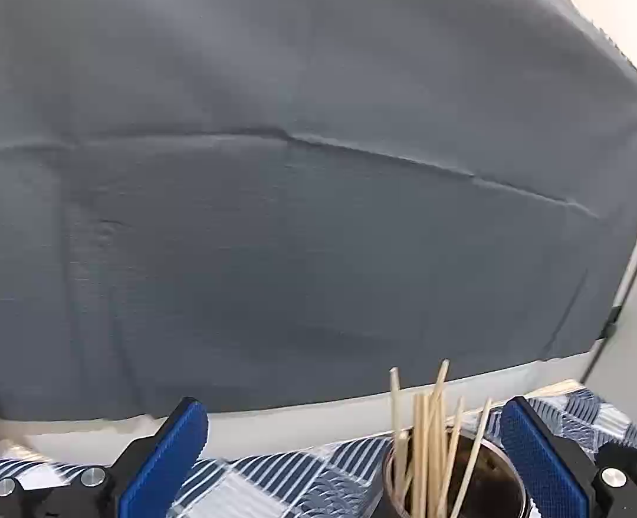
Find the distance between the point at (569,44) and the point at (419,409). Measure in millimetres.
About 478 millimetres, straight-line.
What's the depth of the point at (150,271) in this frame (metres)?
Looks like 0.296 metres.
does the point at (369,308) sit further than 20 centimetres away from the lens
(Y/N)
Y
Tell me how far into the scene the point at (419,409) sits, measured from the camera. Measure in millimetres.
Around 220 millimetres.
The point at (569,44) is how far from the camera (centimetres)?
32.6 centimetres from the camera.
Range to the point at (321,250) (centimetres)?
About 34.3 centimetres.
